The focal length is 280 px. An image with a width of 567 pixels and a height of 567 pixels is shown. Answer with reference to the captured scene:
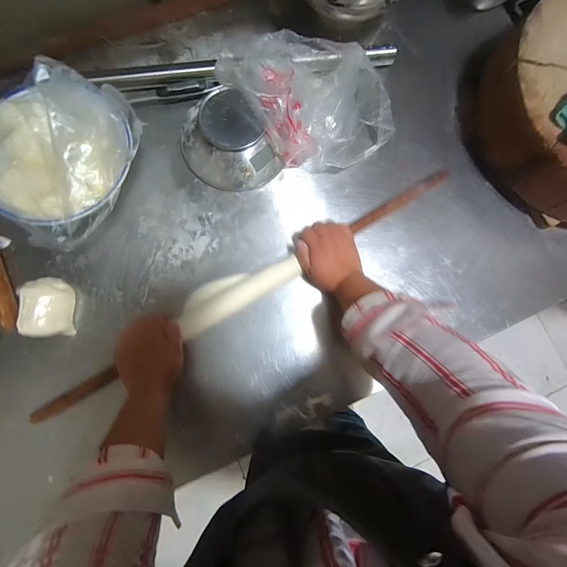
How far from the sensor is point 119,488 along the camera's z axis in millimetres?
284

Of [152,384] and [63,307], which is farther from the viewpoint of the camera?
[63,307]

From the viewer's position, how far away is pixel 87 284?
47.0cm

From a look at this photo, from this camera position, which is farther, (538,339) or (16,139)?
(538,339)

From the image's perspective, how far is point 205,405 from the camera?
0.45 metres

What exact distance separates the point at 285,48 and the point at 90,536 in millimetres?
688

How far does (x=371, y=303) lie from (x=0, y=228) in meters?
0.61

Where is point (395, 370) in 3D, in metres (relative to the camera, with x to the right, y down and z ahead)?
(0.119, 0.092, 0.297)

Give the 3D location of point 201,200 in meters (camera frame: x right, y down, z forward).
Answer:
(-0.146, -0.147, 0.499)

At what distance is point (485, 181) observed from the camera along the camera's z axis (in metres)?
0.53

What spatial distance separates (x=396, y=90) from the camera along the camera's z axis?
55.8 cm

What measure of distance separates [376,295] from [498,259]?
31.3 cm

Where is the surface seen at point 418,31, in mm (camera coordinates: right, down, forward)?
(271, -507, 563)

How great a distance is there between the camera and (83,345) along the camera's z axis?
1.507 feet

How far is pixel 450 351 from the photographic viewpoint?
0.27 metres

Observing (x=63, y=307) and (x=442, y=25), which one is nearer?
(x=63, y=307)

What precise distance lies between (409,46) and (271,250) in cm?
50.8

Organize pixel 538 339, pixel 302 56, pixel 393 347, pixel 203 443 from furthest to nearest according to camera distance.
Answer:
pixel 538 339 → pixel 302 56 → pixel 203 443 → pixel 393 347

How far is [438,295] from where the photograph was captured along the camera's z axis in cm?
49.4

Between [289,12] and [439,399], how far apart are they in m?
0.69

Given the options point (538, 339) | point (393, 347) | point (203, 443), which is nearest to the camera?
point (393, 347)

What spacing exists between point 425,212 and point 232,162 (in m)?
0.35

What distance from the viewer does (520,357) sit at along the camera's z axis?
4.291 ft
